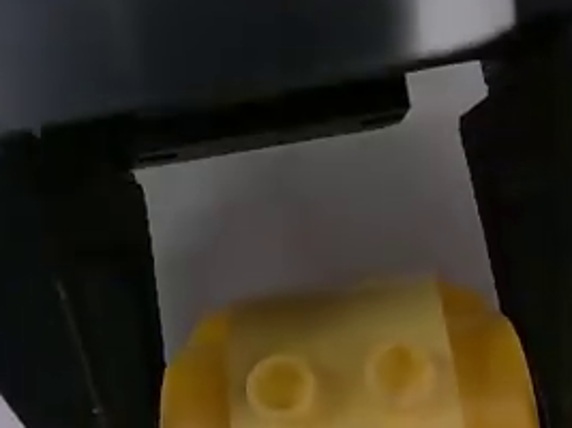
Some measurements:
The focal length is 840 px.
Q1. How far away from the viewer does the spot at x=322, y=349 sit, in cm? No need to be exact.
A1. About 10 centimeters.

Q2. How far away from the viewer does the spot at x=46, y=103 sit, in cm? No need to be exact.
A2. About 6 centimeters.

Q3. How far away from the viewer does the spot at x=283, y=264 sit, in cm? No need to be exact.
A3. About 16 centimeters.

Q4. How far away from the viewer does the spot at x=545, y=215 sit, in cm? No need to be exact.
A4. About 11 centimeters.

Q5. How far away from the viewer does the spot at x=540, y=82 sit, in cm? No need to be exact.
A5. About 10 centimeters.

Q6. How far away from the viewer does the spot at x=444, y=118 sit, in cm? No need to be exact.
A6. About 18 centimeters.

